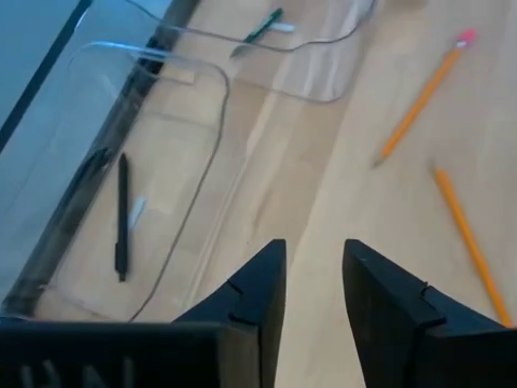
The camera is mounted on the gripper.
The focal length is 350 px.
From the fingertips, the distance to the pen seen at <122, 216> comes to 324 millimeters.
